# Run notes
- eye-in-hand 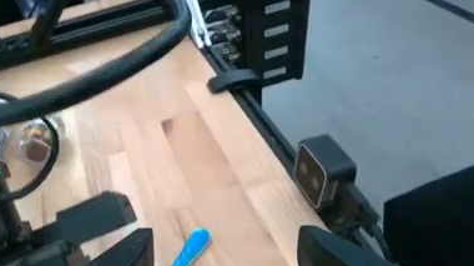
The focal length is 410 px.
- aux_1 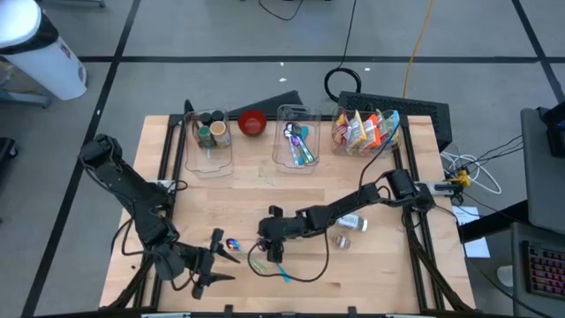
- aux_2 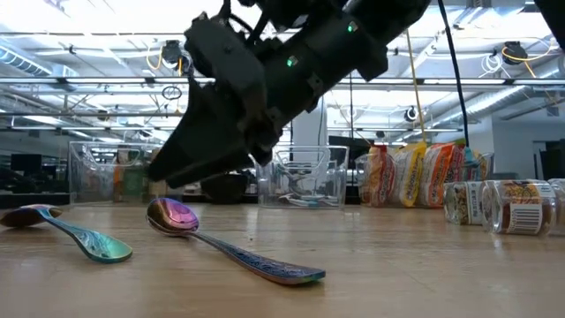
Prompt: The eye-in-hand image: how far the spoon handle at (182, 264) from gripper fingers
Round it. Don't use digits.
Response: nine inches

